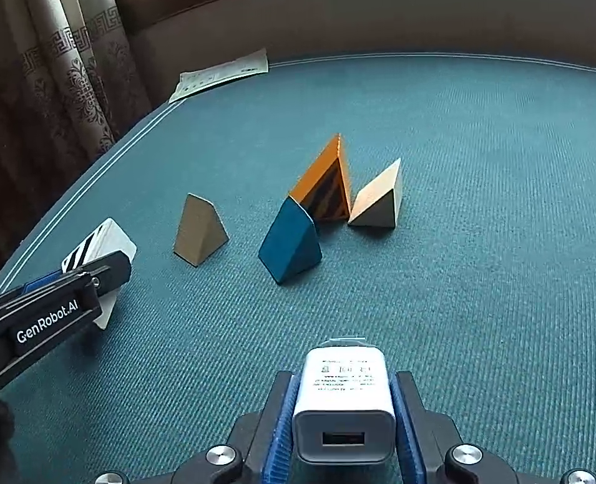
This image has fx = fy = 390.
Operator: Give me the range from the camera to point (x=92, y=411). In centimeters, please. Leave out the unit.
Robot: 16.7
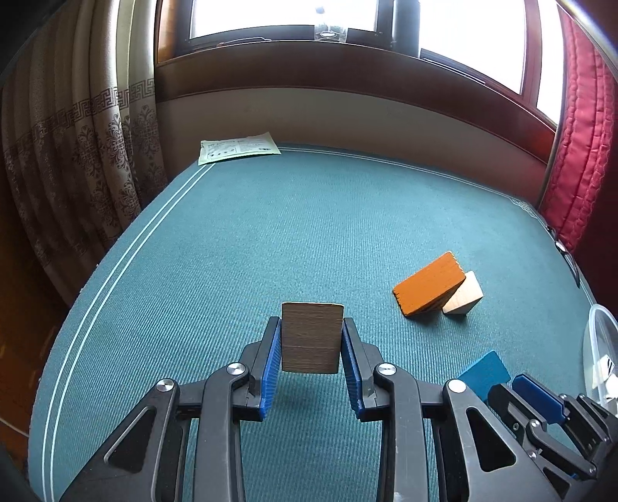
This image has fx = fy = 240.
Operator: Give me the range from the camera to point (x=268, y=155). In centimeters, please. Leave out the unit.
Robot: 38.5
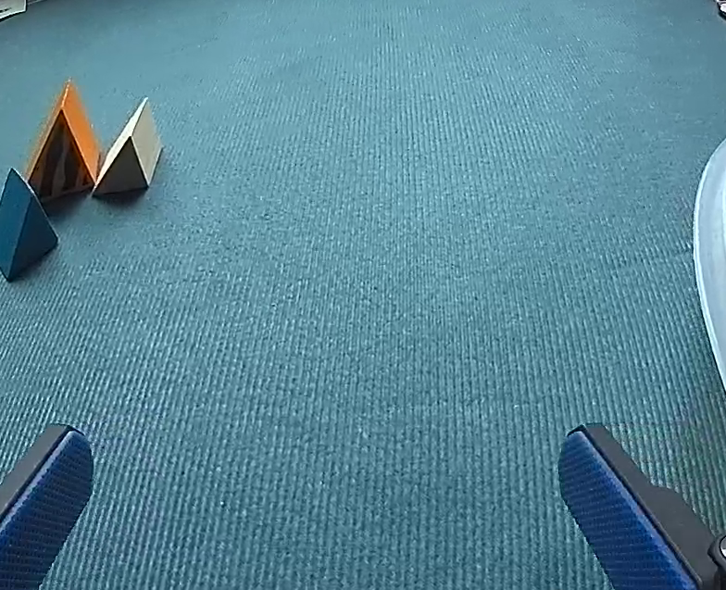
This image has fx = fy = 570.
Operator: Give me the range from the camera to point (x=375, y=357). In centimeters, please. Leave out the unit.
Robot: 16.5
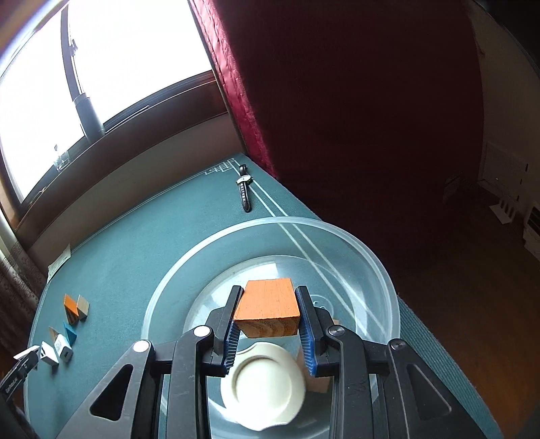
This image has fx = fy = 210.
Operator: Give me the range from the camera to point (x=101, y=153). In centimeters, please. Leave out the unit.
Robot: 42.5
